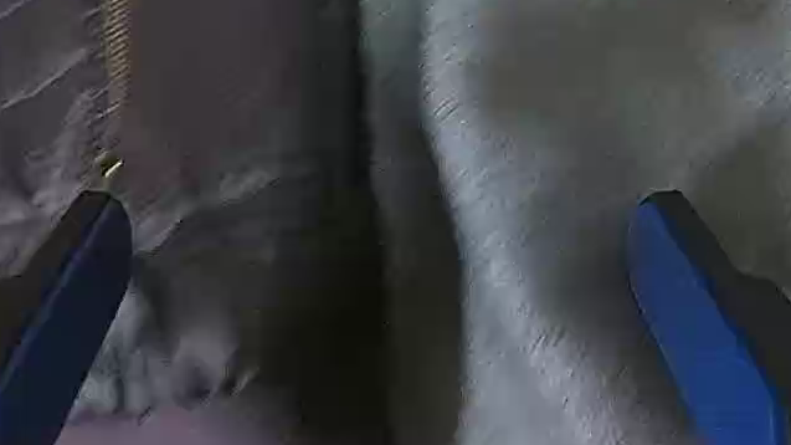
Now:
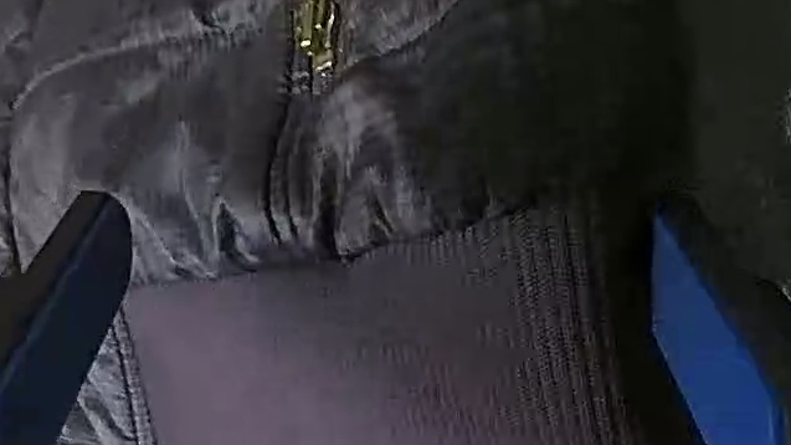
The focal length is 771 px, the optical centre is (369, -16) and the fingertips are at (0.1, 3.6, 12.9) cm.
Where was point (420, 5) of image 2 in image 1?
[177, 208]
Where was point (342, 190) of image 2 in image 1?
[127, 363]
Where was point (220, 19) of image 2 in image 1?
[40, 205]
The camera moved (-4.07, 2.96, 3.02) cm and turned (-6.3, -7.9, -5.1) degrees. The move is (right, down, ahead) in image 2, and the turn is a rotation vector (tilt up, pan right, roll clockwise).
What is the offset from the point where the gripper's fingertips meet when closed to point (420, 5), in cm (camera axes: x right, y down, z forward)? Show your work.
Match in image 1: (177, 208)
Lens distortion: too large to triangulate
Estimated depth: about 14.0 cm
Right of the camera = (x - centre x) * depth / focal length = (420 - 369) * 14.0 / 771 = 0.9 cm
Down from the camera = (y - centre y) * depth / focal length = (5 - (-16)) * 14.0 / 771 = 0.4 cm
Offset = (right, down, depth) - fingertips = (0.9, 0.4, 14.0) - (0.1, 3.6, 12.9) = (0.8, -3.2, 1.1) cm
Is that point where the fingertips would close? no
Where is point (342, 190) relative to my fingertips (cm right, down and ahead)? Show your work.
Match in image 1: (127, 363)
Lens distortion: too large to triangulate
Estimated depth: about 13.5 cm
Right of the camera = (x - centre x) * depth / focal length = (342 - 369) * 13.5 / 771 = -0.5 cm
Down from the camera = (y - centre y) * depth / focal length = (190 - (-16)) * 13.5 / 771 = 3.6 cm
Offset = (right, down, depth) - fingertips = (-0.5, 3.6, 13.5) - (0.1, 3.6, 12.9) = (-0.6, 0.0, 0.6) cm
Is that point where the fingertips would close? maybe
